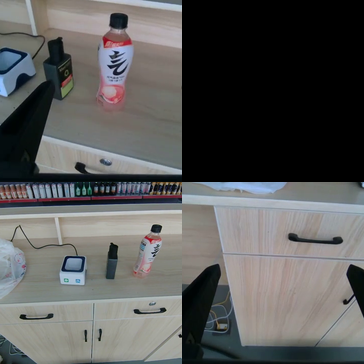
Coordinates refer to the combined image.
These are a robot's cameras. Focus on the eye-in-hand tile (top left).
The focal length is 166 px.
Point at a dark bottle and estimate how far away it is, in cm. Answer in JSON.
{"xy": [60, 70], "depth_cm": 35.0}
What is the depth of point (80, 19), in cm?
68.1
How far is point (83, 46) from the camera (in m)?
0.621
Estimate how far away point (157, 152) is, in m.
0.328
